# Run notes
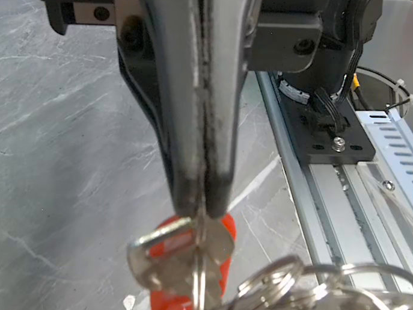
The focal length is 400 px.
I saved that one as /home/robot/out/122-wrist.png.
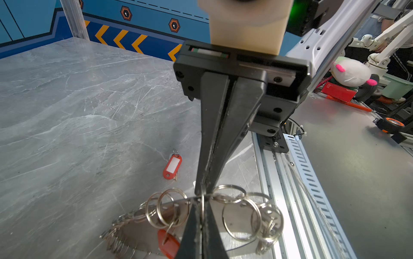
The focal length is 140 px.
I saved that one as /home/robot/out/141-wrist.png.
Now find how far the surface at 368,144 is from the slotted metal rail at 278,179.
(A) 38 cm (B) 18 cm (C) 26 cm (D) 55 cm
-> A
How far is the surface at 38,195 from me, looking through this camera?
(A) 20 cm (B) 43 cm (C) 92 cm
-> A
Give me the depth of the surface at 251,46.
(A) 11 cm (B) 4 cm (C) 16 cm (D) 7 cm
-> A
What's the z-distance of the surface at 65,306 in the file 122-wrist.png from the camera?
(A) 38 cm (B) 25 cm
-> B
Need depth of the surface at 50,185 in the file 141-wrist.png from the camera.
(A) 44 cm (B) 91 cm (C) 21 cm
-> C
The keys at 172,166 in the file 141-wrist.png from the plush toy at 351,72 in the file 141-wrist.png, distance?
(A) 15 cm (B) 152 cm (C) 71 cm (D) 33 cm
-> C
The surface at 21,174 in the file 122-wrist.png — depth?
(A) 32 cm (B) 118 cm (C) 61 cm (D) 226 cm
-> A
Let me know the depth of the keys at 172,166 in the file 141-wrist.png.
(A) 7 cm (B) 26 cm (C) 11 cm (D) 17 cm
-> B
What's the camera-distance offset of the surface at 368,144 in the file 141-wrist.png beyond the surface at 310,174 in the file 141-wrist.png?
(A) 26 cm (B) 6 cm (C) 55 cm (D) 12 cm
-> D
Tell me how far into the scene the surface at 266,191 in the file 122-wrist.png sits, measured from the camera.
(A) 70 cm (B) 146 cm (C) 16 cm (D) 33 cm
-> D
